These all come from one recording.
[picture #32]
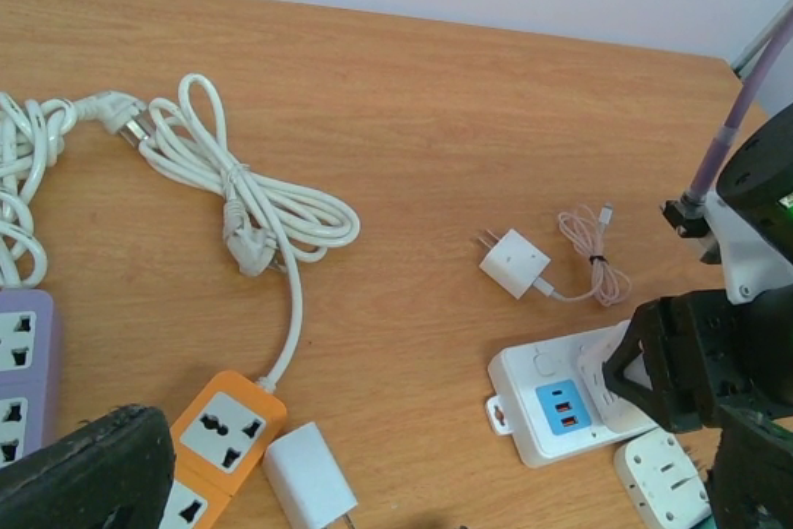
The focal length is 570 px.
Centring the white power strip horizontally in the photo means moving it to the left.
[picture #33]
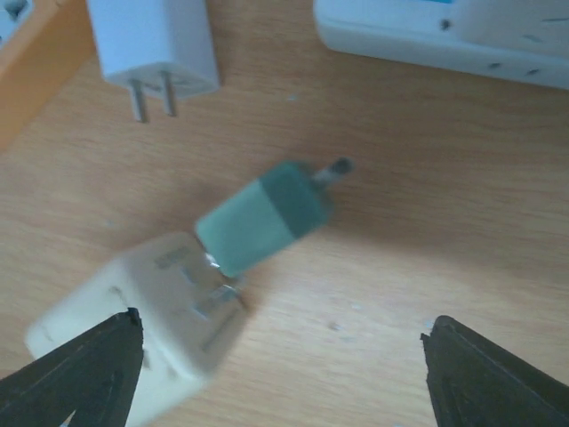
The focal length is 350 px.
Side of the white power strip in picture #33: right.
